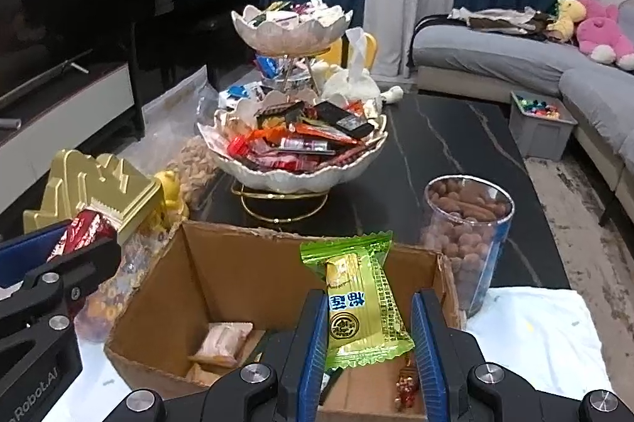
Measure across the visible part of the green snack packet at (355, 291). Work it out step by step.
Actual span: about 4.1 cm
Edge pixels: (345, 238), (369, 363)
Span in pixels = sqrt((369 - 345)^2 + (363 - 238)^2) = 127 px
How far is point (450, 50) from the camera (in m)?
1.747
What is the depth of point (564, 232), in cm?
121.9
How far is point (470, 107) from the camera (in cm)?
100.2
